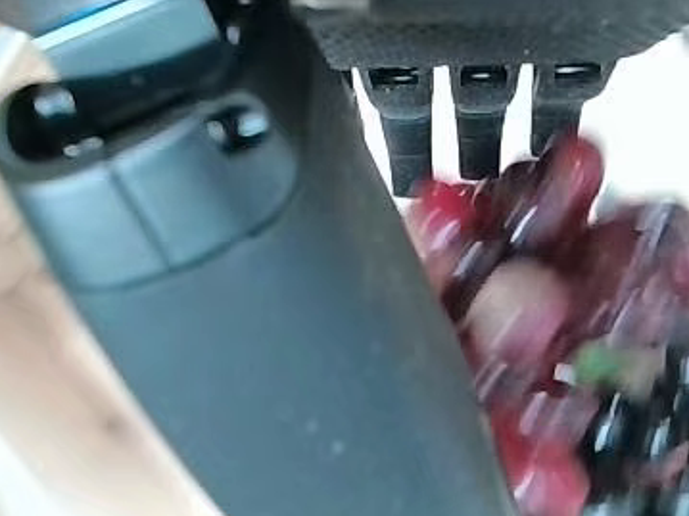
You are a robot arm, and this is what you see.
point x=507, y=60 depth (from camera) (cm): 7.9
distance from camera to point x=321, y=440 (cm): 7.2
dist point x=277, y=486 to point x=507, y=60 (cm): 6.5
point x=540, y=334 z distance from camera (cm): 12.0
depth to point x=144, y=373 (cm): 6.5
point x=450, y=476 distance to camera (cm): 8.2
